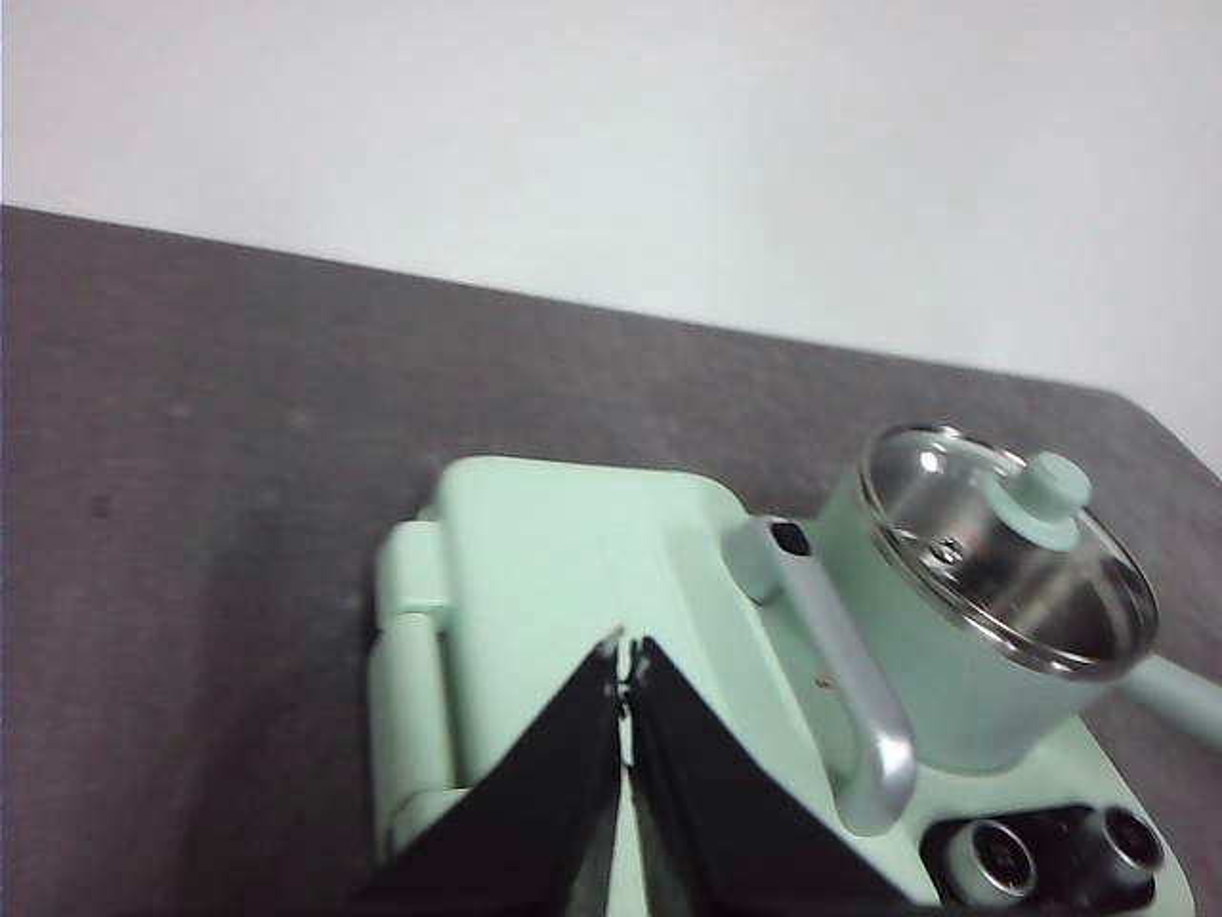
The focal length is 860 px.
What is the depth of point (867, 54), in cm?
68.5
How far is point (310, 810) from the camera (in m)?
0.354
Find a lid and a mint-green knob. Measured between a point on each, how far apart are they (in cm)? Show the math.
Lid: at (990, 530), depth ≈ 40.7 cm
Mint-green knob: at (1037, 501), depth ≈ 40.0 cm
Offset across the image ≈ 2.4 cm
Depth offset = 40.7 − 40.0 = 0.7 cm
Distance = √(offset across the image² + depth offset²) = √(2.4² + 0.7²) = 2.5 cm
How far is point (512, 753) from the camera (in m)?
0.089
